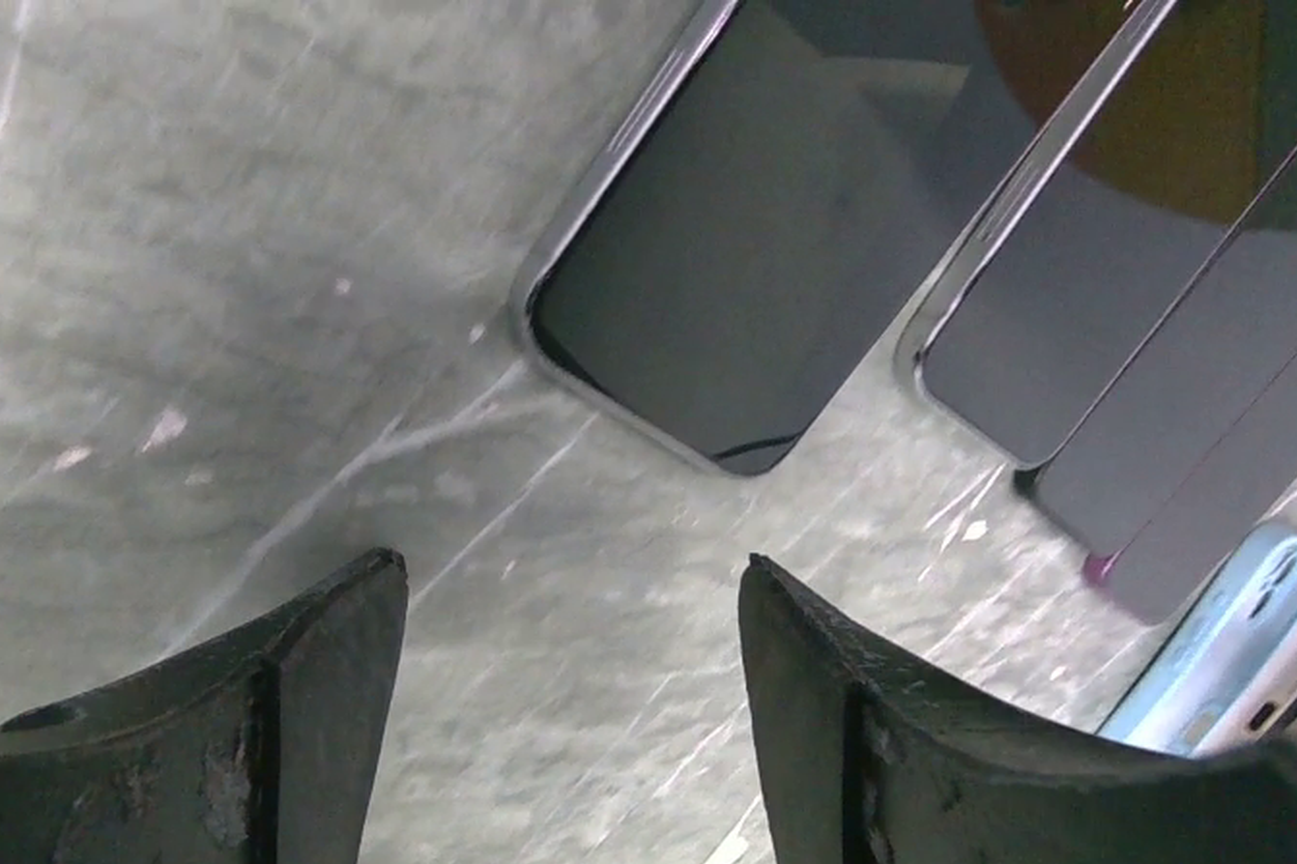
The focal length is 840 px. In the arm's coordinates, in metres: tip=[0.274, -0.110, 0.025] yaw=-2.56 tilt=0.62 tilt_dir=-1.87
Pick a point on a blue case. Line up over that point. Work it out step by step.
Blue case: at (1270, 584)
Going straight down, the gripper lands at: (532, 522)
Offset right in the image ≈ 0.343 m
Offset up in the image ≈ -0.128 m
Image right, in the arm's axes = (cos(yaw), sin(yaw)) = (cos(-2.56), sin(-2.56)) = (-0.836, -0.549)
Image up, in the arm's axes = (-sin(yaw), cos(yaw)) = (0.549, -0.836)
Move = offset right * image right + offset up * image up = 0.343 * (-0.836, -0.549) + (-0.128) * (0.549, -0.836) = (-0.357, -0.081) m
Goal = tip + move = (0.274, -0.110) + (-0.357, -0.081) = (-0.083, -0.191) m
Distance to move = sqrt((-0.357)^2 + (-0.081)^2) = 0.366 m
Lined up before the move (within 0.02 m)? 0.366 >= 0.02, so no
